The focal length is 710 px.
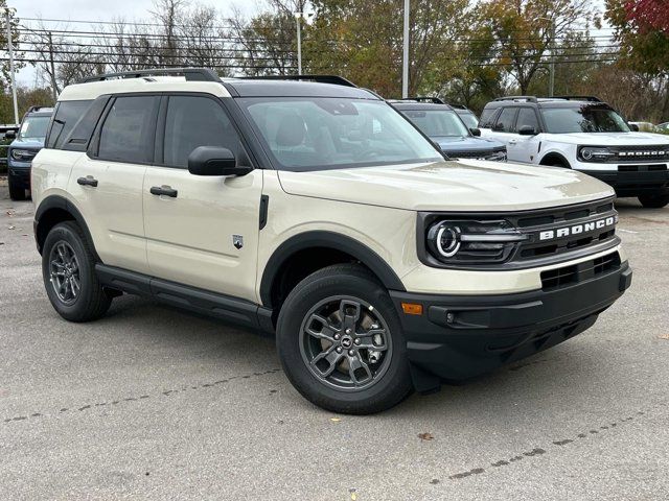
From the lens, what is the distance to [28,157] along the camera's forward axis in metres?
14.7

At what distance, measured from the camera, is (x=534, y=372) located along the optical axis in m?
4.52

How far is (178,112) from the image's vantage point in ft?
15.7

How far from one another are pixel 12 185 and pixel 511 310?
572 inches

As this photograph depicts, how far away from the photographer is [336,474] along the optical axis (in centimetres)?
328

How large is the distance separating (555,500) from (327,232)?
1.69 meters

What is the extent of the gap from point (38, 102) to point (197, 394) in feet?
179

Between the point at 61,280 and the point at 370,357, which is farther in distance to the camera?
the point at 61,280

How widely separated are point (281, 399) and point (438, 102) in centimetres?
977

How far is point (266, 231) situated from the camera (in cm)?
408

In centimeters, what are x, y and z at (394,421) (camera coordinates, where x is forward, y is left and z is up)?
(383, -32, -92)

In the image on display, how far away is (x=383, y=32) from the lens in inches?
1174

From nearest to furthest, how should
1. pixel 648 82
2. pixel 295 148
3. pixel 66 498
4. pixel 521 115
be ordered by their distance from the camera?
pixel 66 498, pixel 295 148, pixel 521 115, pixel 648 82

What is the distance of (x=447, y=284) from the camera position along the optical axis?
3391 millimetres

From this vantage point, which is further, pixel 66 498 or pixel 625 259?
pixel 625 259

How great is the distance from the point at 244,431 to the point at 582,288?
1918 millimetres

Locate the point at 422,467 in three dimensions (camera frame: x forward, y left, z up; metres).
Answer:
(3.32, -0.41, -1.01)

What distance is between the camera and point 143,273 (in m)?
5.05

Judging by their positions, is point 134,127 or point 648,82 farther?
point 648,82

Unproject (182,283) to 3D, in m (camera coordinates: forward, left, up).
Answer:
(4.71, 1.01, -0.22)

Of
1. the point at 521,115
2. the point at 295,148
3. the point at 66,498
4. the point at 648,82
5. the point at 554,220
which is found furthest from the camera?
the point at 648,82

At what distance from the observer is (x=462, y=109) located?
17.5m

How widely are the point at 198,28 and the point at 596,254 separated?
5088cm
